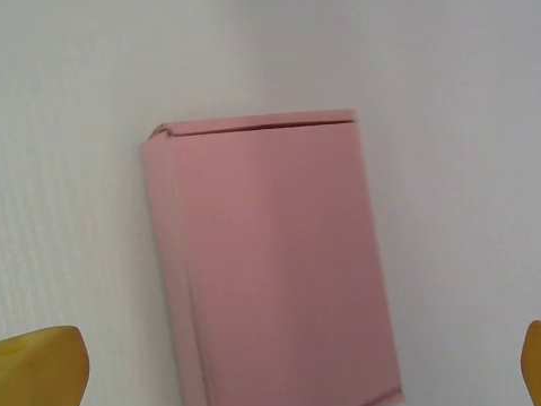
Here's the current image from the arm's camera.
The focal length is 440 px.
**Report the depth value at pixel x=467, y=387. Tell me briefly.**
Roughly 314 millimetres from the viewpoint.

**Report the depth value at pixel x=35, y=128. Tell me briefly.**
Roughly 197 millimetres from the viewpoint.

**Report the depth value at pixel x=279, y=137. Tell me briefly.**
Roughly 212 millimetres from the viewpoint.

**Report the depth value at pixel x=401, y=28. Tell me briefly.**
Roughly 311 millimetres from the viewpoint.

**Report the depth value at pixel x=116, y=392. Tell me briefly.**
Roughly 206 millimetres from the viewpoint.

